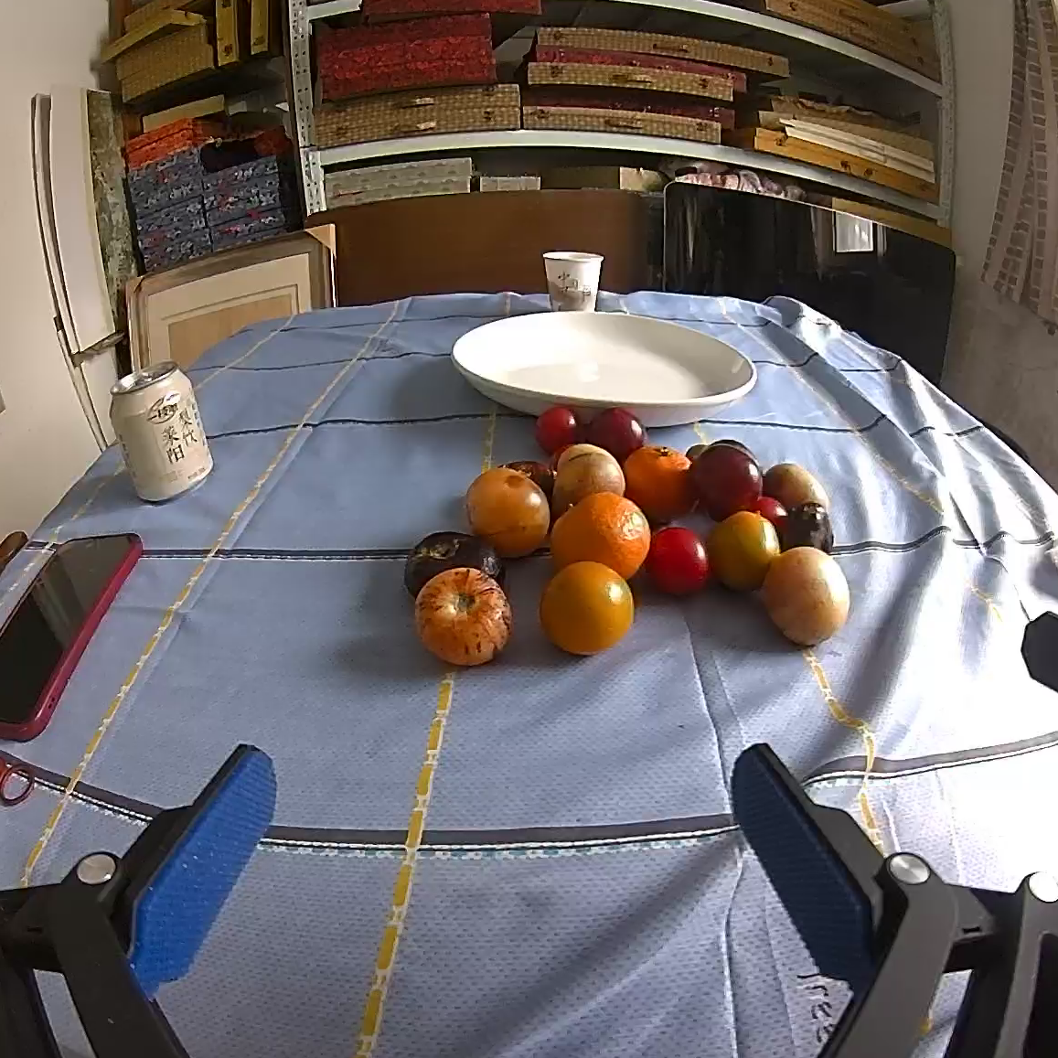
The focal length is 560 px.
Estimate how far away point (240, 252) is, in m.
1.216
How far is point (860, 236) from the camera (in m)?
1.078
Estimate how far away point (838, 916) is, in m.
0.061
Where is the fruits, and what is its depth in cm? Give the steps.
Pixel: (624, 533)
Endpoints: (554, 527), (650, 541)
Size in the image = √((650 - 554)² + (541 - 527)²) = 97 px
Physical size ≈ 4.4 cm
Distance = focal length × physical size / size in the image = 560 × 4.4 / 97 = 25.4 cm
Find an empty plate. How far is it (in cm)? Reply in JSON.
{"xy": [602, 370], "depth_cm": 47.8}
